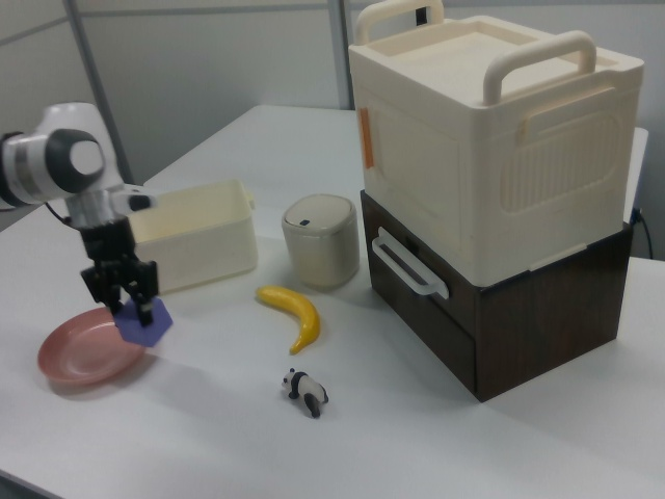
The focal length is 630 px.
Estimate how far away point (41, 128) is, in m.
0.86
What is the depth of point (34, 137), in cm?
83.7
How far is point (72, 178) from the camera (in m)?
0.85
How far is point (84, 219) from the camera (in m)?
0.94
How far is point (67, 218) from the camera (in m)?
0.96
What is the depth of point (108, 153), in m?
0.94
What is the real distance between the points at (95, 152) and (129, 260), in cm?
17.8
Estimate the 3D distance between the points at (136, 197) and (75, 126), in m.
0.14
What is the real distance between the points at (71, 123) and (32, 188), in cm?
11.0
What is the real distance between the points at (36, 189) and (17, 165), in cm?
3.8
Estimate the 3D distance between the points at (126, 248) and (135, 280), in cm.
5.7
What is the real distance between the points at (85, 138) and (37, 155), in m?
0.07
